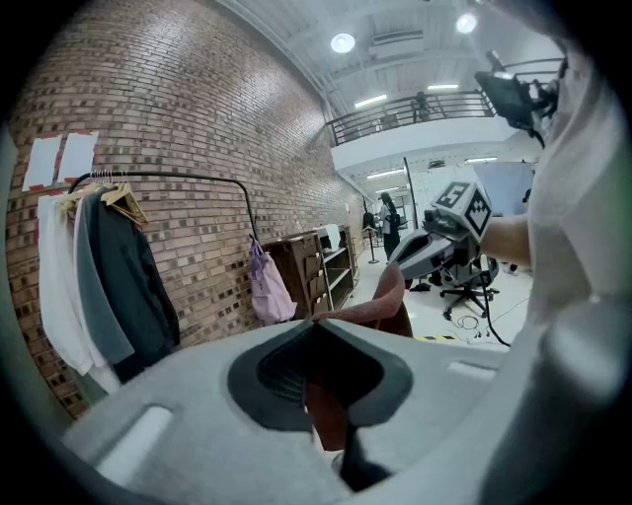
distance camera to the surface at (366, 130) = 127 in.
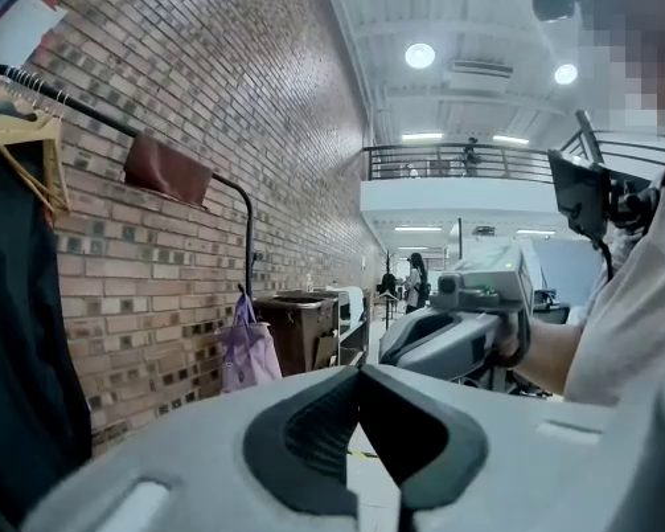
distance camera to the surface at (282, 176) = 56 in.
